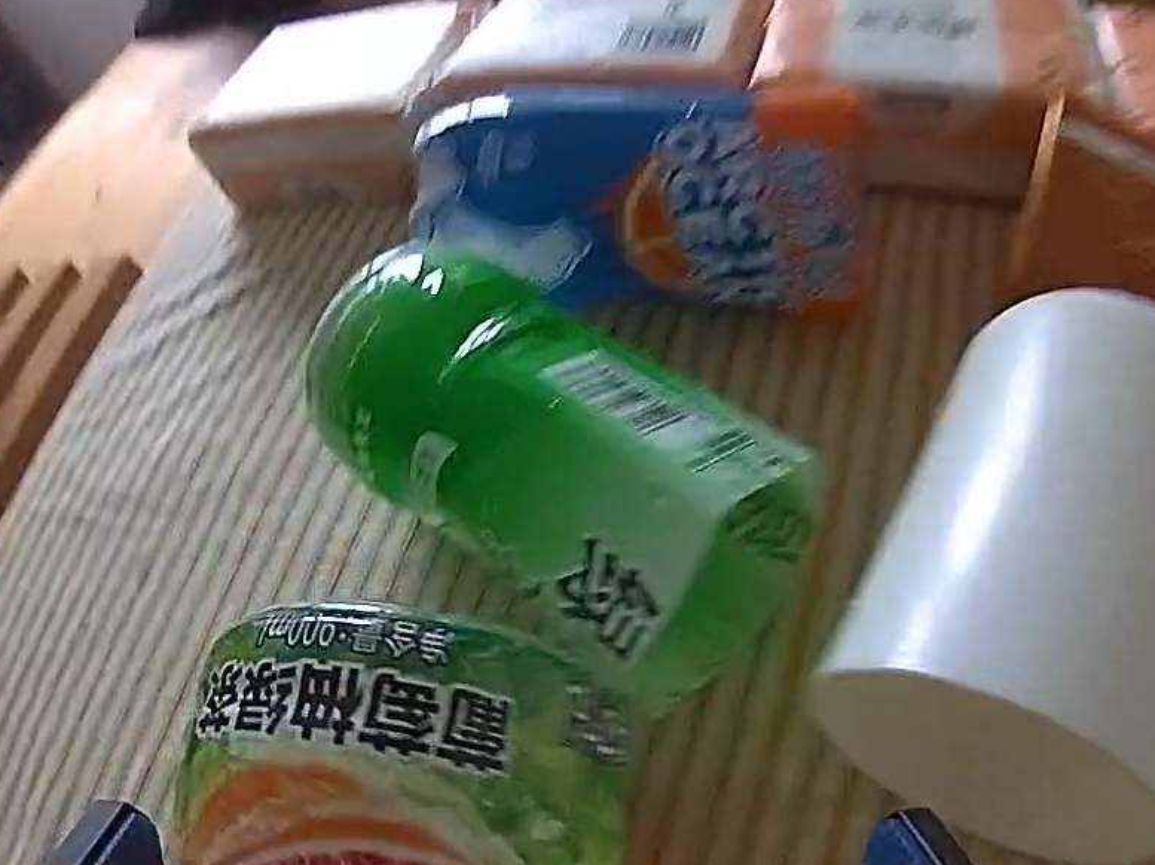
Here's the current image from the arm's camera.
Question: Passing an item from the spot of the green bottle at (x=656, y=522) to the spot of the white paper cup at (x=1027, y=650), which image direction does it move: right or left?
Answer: right

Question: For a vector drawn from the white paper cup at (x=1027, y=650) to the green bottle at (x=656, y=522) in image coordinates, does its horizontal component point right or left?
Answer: left

